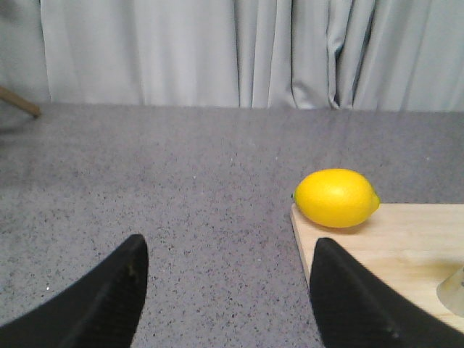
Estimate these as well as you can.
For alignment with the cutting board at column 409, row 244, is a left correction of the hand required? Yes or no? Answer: No
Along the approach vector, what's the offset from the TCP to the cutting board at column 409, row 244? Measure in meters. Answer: 0.239 meters from the fingertips.
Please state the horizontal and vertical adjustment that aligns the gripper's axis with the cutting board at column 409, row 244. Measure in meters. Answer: Move the gripper 0.199 meters right and 0.155 meters down.
